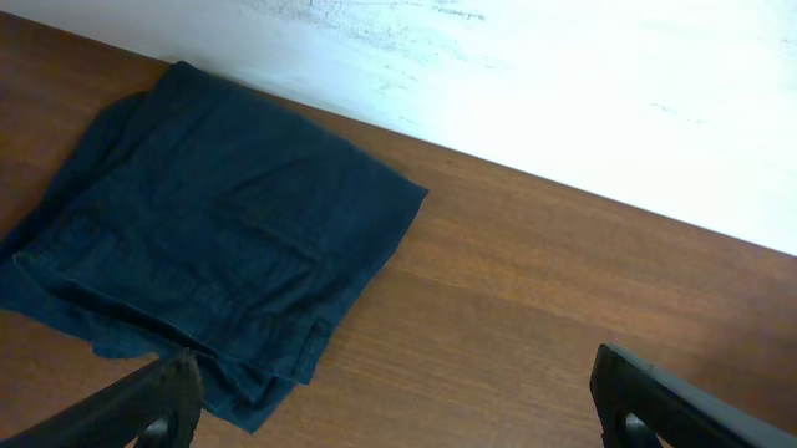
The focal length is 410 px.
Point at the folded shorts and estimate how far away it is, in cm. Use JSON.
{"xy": [213, 249], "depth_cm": 33.7}
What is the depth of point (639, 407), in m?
0.08
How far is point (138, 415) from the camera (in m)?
0.07
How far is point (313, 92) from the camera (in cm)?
41.7
